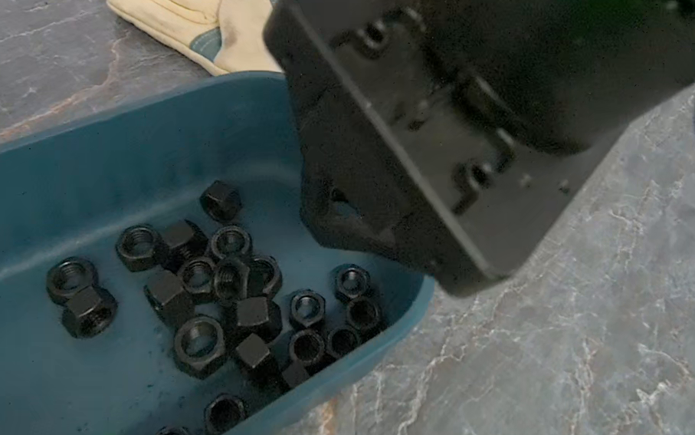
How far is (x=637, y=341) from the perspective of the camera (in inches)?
11.21

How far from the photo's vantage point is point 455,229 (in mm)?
88

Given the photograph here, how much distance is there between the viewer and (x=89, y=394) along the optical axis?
0.241m

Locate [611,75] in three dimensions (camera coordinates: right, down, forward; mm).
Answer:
(40, -20, 76)

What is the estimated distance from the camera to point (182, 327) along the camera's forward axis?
25.0 cm

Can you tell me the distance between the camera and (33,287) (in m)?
0.264

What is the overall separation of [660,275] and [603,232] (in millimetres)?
39

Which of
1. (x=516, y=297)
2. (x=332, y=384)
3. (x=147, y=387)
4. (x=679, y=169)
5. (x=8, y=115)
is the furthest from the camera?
(x=679, y=169)

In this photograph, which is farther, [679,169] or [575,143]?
[679,169]

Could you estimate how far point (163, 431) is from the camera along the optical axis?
23.1 centimetres

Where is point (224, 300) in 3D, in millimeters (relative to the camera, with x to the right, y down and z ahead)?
(-61, 37, 260)

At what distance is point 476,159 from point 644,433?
0.762 ft

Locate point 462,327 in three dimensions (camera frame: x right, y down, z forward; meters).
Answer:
(0.062, 0.054, 0.280)

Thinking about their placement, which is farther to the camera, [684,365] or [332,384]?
[684,365]

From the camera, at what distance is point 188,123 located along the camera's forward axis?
0.277m

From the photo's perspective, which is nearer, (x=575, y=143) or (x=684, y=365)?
(x=575, y=143)

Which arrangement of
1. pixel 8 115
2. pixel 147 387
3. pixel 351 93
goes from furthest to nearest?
1. pixel 8 115
2. pixel 147 387
3. pixel 351 93

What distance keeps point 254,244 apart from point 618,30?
244mm

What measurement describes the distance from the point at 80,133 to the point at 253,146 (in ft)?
0.304

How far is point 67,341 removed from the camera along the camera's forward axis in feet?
0.830

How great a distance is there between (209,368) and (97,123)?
0.403 ft

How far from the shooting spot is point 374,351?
0.198m

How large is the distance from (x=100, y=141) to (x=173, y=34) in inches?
5.93
